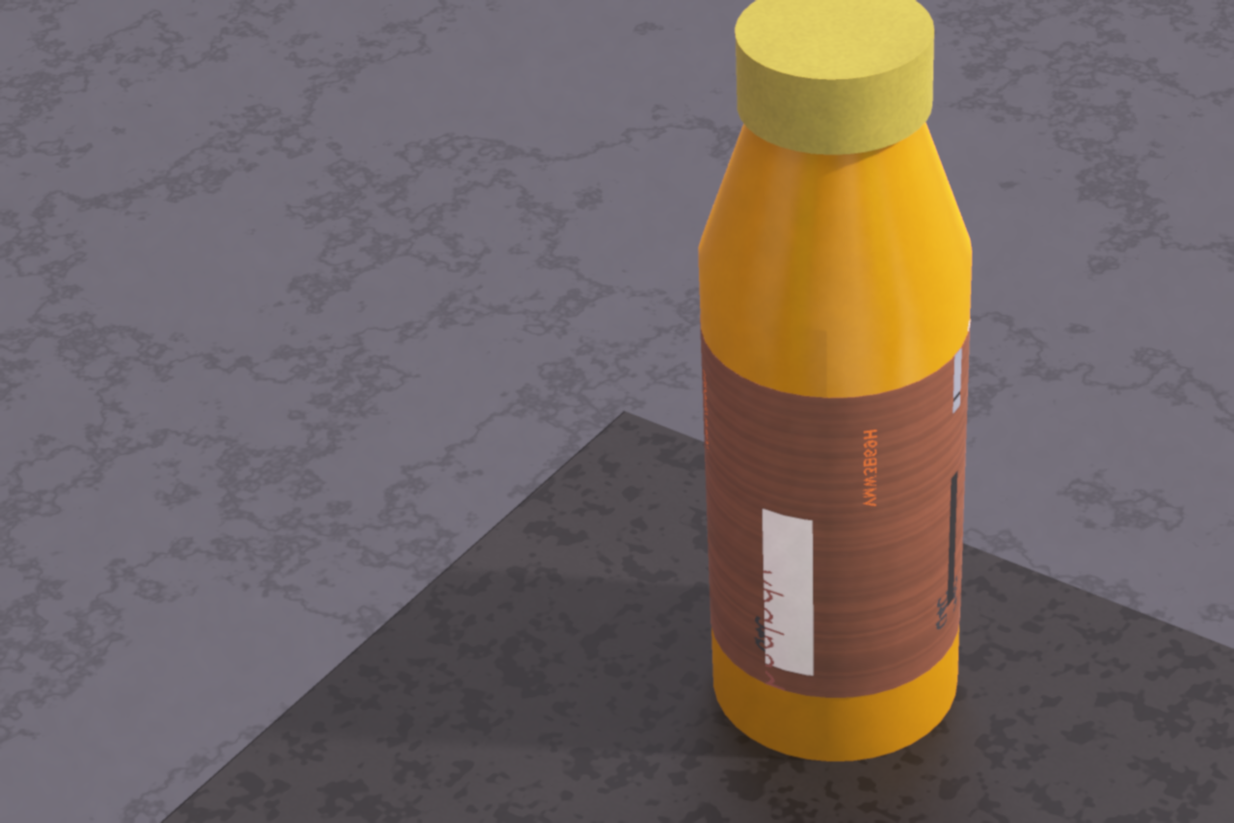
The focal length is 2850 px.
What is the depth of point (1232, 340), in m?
2.06
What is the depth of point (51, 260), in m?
2.21
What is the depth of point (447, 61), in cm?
243.0
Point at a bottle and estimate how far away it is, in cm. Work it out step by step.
Location: (835, 385)
Edges: (702, 380), (967, 380)
Size in the image = 967 - 702 = 265 px
Actual size: about 4.3 cm
Distance from the camera = focal length * actual size / size in the image = 2850 * 4.3 / 265 = 46.2 cm
